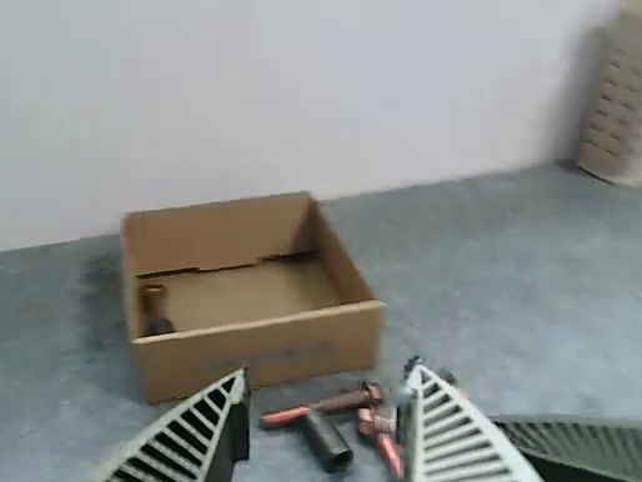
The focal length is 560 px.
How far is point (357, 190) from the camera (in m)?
0.574
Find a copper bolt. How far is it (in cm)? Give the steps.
Pixel: (367, 395)
Opposite edges: (260, 419), (382, 390)
Apparent size = √((382 - 260)² + (419 - 390)²) = 125 px
Actual size ≈ 7.5 cm
Depth = focal length · actual size / apparent size = 560 · 7.5 / 125 = 33.6 cm
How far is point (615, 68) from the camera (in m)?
0.565
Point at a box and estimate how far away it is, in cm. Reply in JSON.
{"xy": [267, 292], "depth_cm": 43.6}
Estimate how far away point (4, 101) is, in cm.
42.3
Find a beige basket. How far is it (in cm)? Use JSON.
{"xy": [631, 136], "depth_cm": 56.9}
